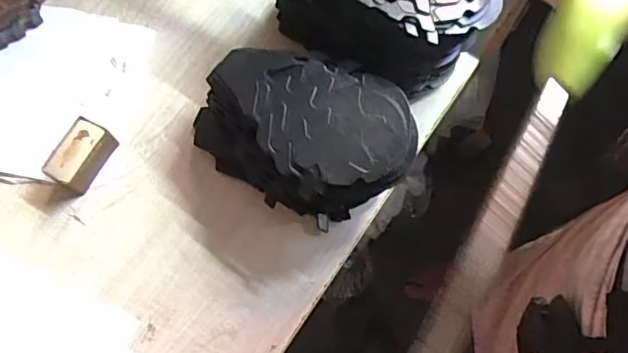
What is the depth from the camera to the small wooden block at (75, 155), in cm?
54.9
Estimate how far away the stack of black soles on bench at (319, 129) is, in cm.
50.5
